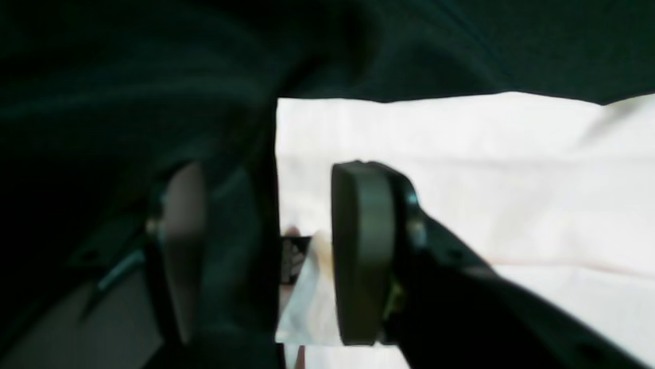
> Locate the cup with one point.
I can't spot any cup.
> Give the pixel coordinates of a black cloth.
(0,40)
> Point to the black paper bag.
No black paper bag in view, so I can't say.
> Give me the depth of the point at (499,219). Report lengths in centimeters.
18.4 cm
